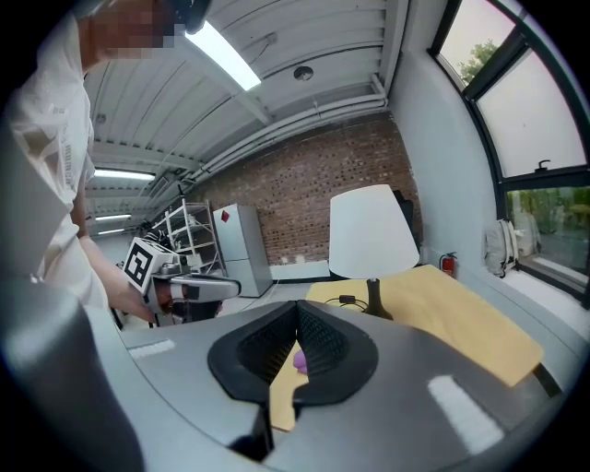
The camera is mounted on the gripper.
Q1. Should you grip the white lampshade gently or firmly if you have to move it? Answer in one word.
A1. Gently

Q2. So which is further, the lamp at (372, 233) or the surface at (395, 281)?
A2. The surface at (395, 281), I'd say.

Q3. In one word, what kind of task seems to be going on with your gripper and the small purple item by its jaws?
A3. Grasping

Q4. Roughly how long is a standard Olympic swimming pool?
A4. 50 metres

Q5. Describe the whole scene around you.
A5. You are in a workshop-like room with a brick wall, a white ceiling with strip lights, and dark-framed windows on the right. A light wooden table with a white-shaded lamp is in front of your dark gripper jaws. A person in a white top stands on the left near another device with a black-and-white marker, with shelves and a pale cabinet or fridge further back.

